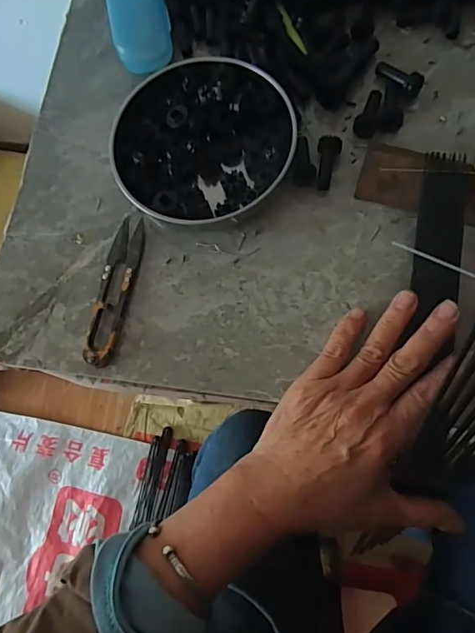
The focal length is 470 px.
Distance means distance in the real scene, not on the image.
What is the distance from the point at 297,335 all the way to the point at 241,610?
287 millimetres

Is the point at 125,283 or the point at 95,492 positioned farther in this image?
the point at 95,492

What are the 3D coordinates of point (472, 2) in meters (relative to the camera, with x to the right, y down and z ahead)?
(0.190, -0.253, 0.381)

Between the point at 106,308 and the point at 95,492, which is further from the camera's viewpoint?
the point at 95,492

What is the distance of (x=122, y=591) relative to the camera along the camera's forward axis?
0.254 metres

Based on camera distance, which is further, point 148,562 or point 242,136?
point 242,136

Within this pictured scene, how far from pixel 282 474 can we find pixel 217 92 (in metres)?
0.281

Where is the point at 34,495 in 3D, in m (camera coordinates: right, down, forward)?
(-0.480, 0.426, 1.104)

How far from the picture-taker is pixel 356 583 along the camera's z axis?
0.906 metres

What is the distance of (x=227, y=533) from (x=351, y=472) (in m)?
0.081

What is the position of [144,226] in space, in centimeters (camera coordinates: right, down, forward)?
(-7.3, -7.0, 37.1)

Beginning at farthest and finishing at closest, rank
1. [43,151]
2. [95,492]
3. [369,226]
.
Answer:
[95,492], [43,151], [369,226]

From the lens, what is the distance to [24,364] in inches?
13.90

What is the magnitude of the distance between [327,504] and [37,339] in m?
0.242

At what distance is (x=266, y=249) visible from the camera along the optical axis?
1.161ft

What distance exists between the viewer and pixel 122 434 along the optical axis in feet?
3.667

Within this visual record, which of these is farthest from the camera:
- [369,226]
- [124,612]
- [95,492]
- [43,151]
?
[95,492]

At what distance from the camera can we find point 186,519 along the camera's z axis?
28.4 centimetres

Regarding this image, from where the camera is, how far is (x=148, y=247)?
0.367 m

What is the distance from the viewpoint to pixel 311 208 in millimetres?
359

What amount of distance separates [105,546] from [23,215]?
266 mm

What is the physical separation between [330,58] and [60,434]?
40.41 inches

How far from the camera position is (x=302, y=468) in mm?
280
